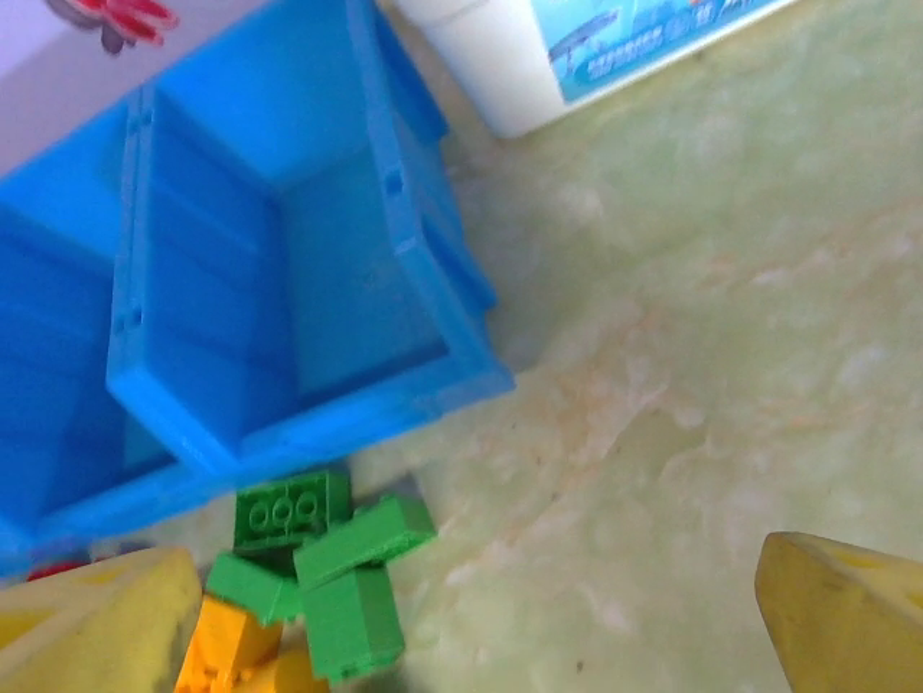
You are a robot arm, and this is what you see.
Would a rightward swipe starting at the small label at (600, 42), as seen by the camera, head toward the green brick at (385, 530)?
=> no
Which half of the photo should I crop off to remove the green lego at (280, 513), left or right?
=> left
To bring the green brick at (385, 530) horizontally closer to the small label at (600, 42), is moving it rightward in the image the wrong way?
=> no
